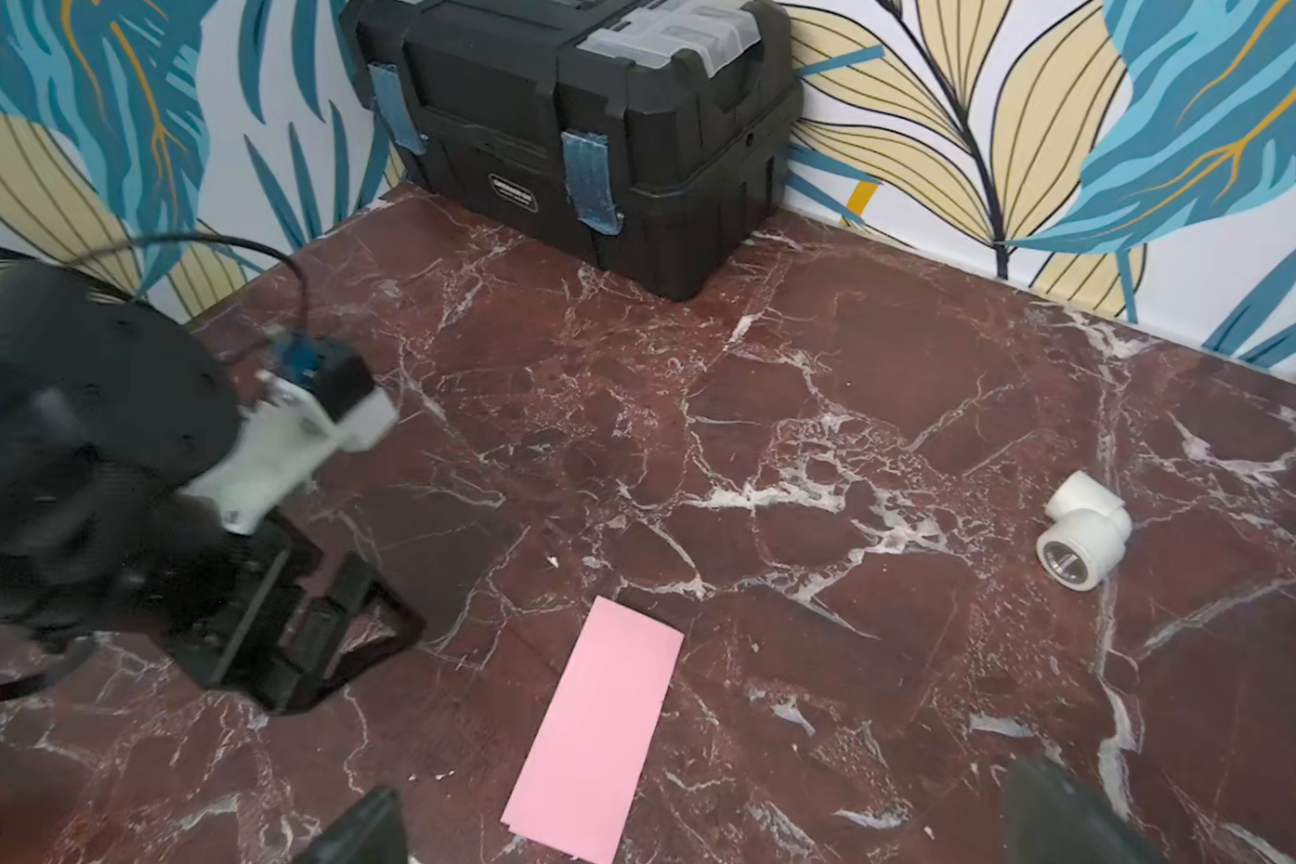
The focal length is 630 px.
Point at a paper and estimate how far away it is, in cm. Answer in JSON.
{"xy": [595, 729], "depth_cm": 36.1}
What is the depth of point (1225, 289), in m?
0.49
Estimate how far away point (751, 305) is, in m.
0.57
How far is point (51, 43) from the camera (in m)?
0.50
